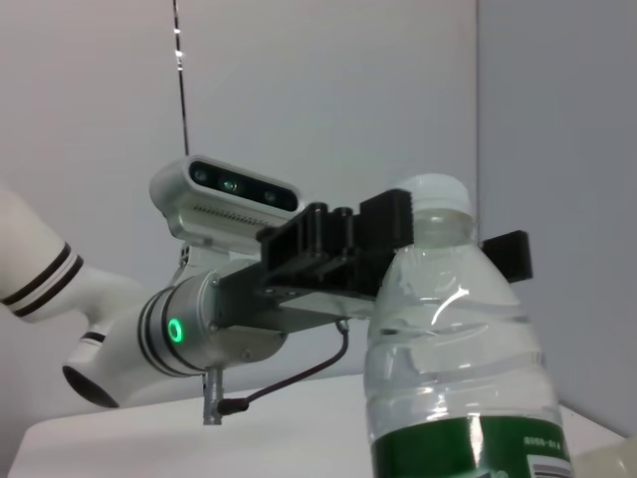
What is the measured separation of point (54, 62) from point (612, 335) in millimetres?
680

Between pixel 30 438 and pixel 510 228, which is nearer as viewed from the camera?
pixel 30 438

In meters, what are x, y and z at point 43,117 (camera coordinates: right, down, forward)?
(-0.319, -0.140, 0.690)

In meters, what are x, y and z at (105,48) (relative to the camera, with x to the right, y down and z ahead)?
(-0.253, -0.221, 0.700)

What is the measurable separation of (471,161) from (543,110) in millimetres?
158

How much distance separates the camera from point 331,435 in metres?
0.659

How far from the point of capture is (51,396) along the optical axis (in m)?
0.726

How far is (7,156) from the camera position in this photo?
685 millimetres

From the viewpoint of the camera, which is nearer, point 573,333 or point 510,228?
point 573,333

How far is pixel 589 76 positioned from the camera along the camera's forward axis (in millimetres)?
639

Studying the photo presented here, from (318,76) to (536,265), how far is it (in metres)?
0.365

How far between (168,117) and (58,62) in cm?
13.1

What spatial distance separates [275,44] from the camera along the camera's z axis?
757mm

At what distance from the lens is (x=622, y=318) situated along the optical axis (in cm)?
62.6

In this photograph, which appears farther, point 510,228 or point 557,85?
point 510,228

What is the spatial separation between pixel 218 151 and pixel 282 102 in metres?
0.103

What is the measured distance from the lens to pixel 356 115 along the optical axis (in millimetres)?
799

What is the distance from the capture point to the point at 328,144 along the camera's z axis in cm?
79.4

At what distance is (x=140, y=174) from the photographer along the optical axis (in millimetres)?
732

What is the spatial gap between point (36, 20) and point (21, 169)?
16.7cm

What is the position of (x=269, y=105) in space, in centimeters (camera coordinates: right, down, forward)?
(-7.1, -17.1, 76.4)
